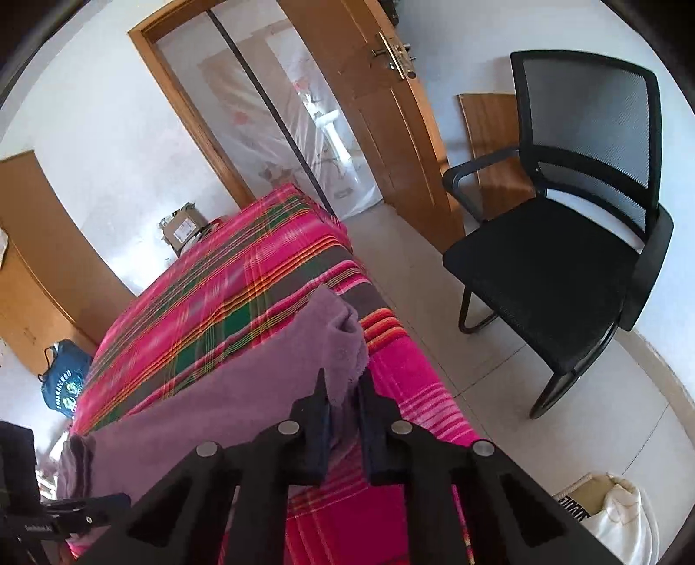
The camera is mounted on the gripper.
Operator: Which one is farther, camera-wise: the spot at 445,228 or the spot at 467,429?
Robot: The spot at 445,228.
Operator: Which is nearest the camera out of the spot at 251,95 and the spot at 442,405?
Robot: The spot at 442,405.
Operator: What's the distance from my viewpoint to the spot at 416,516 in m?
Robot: Around 0.045 metres.
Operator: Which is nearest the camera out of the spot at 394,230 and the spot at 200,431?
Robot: The spot at 200,431.
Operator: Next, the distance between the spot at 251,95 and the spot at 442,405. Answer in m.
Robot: Around 1.825 metres.
